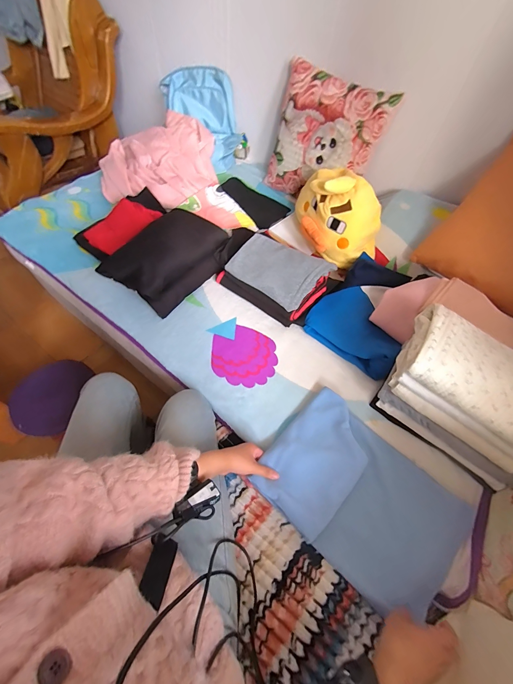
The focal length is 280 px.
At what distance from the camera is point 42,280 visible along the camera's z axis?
901 millimetres

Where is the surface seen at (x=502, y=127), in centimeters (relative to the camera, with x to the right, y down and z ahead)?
(65.5, -57.1, 75.6)

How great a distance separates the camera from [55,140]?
1.230m

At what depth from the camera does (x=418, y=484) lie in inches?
22.47

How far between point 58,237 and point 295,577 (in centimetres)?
107.5

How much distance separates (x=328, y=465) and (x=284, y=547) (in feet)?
0.542

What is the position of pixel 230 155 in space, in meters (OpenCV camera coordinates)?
(-0.104, -0.740, 1.127)

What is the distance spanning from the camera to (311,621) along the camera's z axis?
18.15 inches

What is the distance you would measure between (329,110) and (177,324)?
2.539 feet

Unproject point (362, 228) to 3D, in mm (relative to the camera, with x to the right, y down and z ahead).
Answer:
(287, -307, 767)

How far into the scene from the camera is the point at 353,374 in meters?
0.714

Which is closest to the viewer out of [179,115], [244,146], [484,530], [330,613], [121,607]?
[121,607]

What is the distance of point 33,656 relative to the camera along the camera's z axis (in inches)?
7.74

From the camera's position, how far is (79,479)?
1.054ft

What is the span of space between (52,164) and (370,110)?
1354 mm

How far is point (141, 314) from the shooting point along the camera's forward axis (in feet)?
2.480

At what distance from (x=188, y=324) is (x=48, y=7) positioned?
1.553 metres

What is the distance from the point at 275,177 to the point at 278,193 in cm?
5.8

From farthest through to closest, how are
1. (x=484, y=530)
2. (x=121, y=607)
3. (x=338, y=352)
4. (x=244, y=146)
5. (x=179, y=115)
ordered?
(x=244, y=146)
(x=179, y=115)
(x=338, y=352)
(x=484, y=530)
(x=121, y=607)

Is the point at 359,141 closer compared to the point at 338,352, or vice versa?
the point at 338,352

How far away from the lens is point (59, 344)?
1189mm

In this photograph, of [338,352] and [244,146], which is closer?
[338,352]

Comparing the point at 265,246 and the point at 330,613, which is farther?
the point at 265,246
